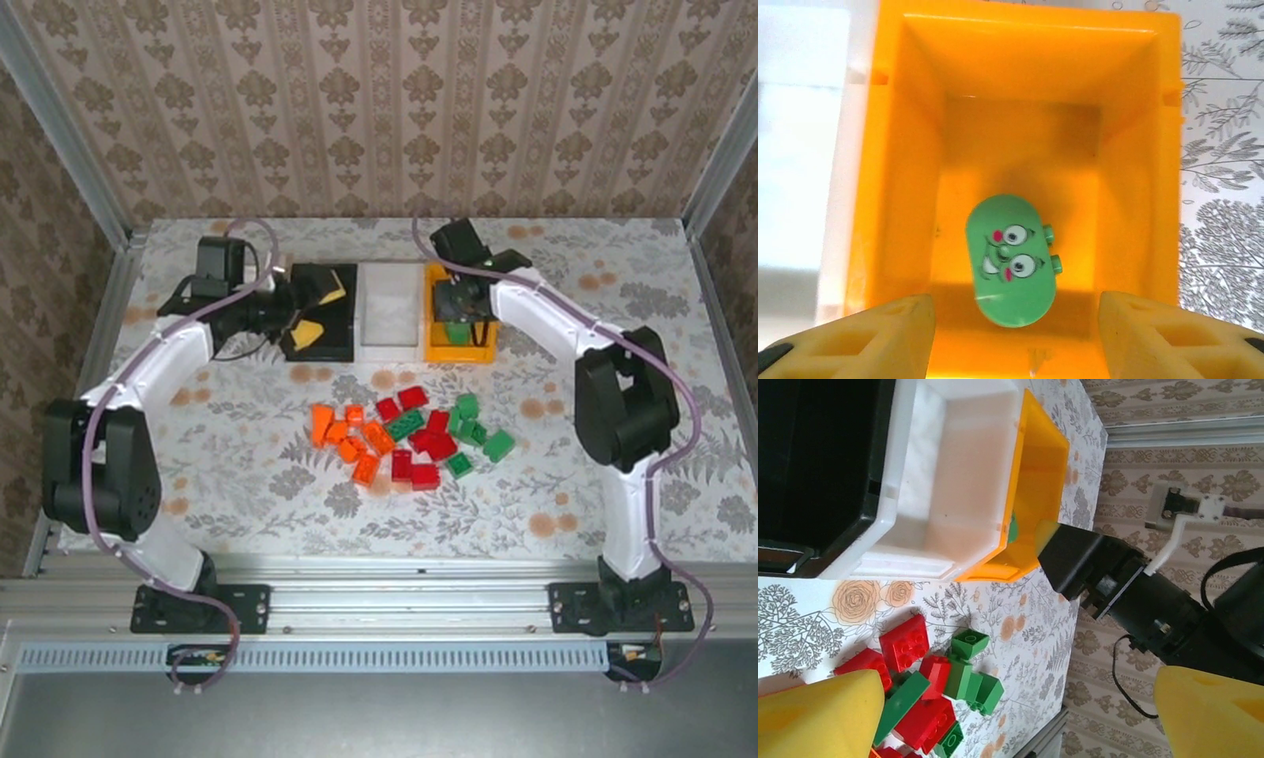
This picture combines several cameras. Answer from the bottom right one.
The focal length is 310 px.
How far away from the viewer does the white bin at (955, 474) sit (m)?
The depth is 0.293 m.
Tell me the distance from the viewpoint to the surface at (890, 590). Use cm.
About 27.1 cm.
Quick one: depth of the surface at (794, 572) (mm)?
It's roughly 173 mm from the lens.
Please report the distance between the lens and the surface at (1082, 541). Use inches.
It's roughly 9.6 in from the lens.
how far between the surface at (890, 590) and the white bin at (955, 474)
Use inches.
The distance is about 4.9 in.
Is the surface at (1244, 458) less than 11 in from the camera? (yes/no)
No.
